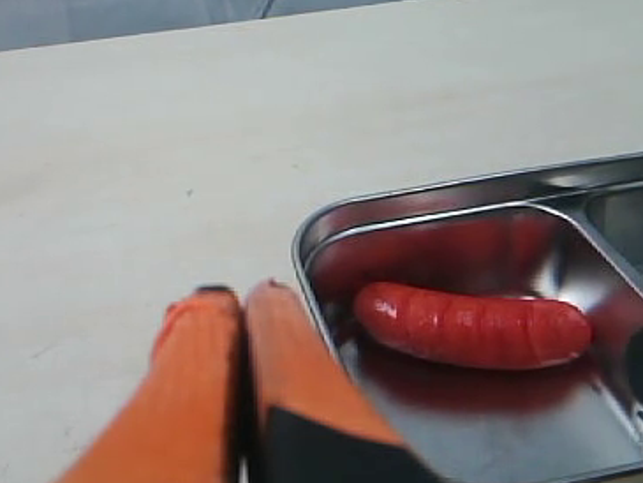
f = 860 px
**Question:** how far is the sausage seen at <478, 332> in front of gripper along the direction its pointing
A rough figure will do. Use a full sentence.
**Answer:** Ignoring sideways offset, the sausage seen at <478, 332> is ahead of the fingertips along the gripper's pointing direction by 20 centimeters.

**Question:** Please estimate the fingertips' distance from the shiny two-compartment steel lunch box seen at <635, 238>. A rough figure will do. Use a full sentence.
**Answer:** The distance from the fingertips to the shiny two-compartment steel lunch box is 33 centimeters.

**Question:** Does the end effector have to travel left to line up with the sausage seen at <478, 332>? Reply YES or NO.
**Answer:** NO

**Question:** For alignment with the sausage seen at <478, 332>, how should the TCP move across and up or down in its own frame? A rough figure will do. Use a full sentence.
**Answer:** The in-plane displacement from the gripper axis to the sausage seen at <478, 332> amounts to 10 centimeters to the right and 13 centimeters down.

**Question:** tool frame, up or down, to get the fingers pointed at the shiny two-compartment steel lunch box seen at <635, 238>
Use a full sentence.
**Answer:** In the end effector's frame, pointing straight at the shiny two-compartment steel lunch box seen at <635, 238> requires the gripper to move down.

